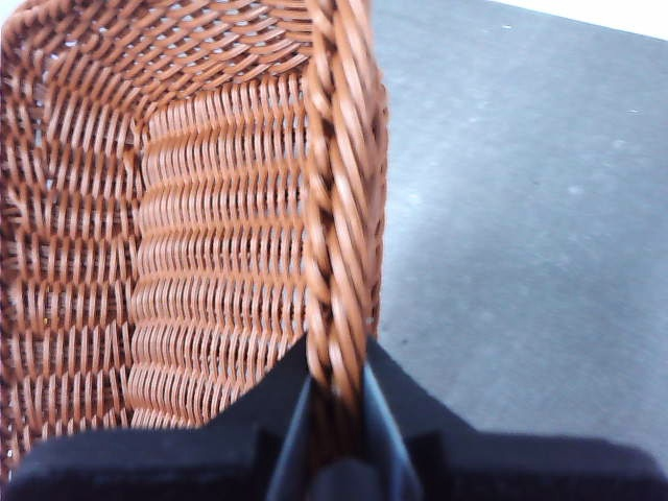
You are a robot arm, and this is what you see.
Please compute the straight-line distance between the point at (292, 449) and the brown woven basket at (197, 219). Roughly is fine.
~7 inches
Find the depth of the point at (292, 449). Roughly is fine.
~3 inches
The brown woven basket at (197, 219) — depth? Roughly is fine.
~9 inches
